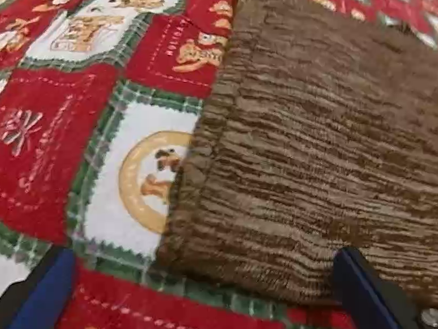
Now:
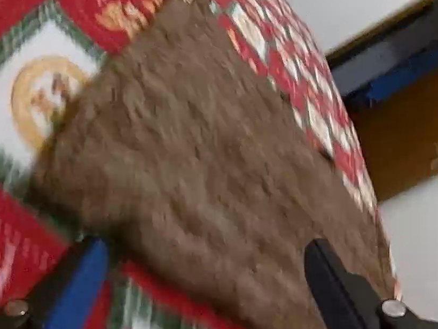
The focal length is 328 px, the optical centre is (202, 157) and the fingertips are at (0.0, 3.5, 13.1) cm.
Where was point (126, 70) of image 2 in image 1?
[219, 113]
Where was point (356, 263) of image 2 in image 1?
out of view
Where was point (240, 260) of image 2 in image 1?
[422, 247]
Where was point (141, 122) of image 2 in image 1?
[260, 154]
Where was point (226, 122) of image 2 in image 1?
[354, 100]
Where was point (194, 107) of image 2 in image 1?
[311, 105]
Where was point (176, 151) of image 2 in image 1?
[311, 163]
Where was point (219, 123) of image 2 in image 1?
[347, 105]
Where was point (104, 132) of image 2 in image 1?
[220, 188]
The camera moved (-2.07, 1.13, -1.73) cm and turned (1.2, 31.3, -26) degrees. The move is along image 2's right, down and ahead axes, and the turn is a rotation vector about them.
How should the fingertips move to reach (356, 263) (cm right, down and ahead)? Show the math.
In image 1: out of view, so can't triangulate
Depth ≈ 29.0 cm
Right of the camera ≈ 15.4 cm
Down from the camera ≈ 10.6 cm
From the fingertips = (right, down, depth) − fingertips = (15.4, 10.6, 29.0) − (0.0, 3.5, 13.1) = (15.4, 7.1, 15.9) cm
If I closed now, would that point be between the fingertips? no
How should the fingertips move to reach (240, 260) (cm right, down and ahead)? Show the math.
In image 1: (422, 247)
Lens distortion: too large to triangulate
Depth ≈ 16.1 cm
Right of the camera ≈ 1.9 cm
Down from the camera ≈ 5.3 cm
From the fingertips = (right, down, depth) − fingertips = (1.9, 5.3, 16.1) − (0.0, 3.5, 13.1) = (1.9, 1.8, 3.0) cm
If I closed now, would that point be between the fingertips? no
